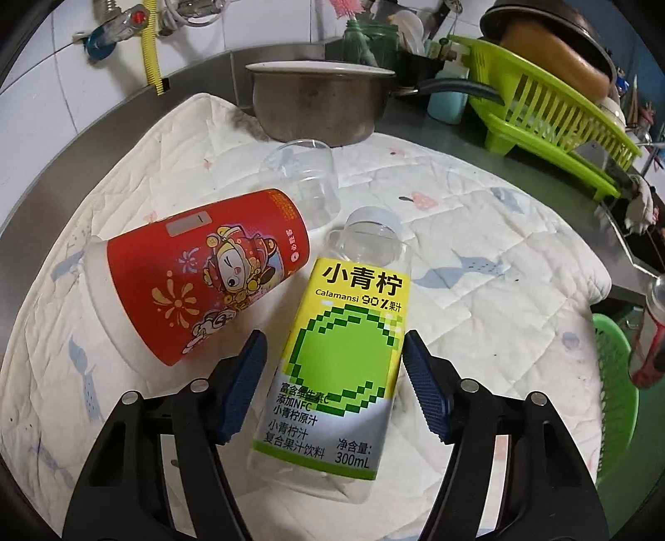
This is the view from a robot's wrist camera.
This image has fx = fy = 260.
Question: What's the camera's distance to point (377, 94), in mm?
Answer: Around 240 millimetres

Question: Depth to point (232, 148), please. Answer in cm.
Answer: Around 27.8 centimetres

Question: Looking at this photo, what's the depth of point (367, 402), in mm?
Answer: Around 91 millimetres

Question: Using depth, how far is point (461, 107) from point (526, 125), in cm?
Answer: Around 12.6 centimetres

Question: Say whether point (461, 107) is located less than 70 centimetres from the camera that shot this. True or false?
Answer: True

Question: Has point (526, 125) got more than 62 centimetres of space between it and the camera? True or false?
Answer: False

